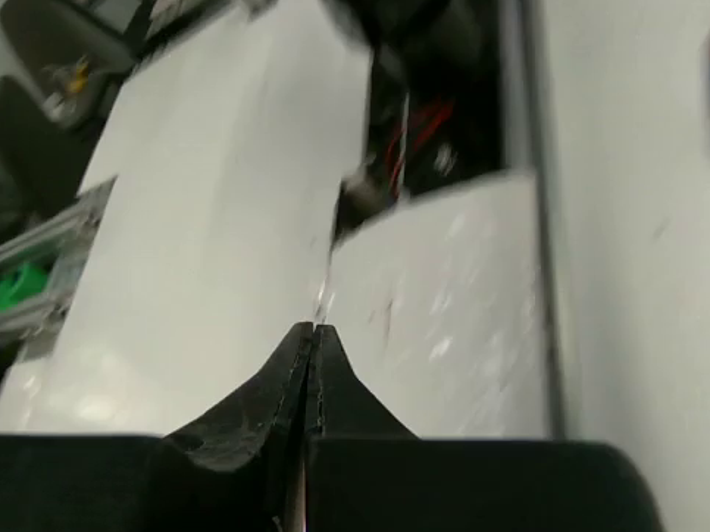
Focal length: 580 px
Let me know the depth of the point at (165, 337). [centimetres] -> 48.1 centimetres
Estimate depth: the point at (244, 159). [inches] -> 21.2 inches
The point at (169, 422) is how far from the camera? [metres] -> 0.425 metres
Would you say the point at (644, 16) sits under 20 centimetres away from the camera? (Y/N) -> N
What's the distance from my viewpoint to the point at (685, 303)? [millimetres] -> 256 millimetres
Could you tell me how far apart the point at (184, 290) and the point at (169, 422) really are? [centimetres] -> 12.0 centimetres
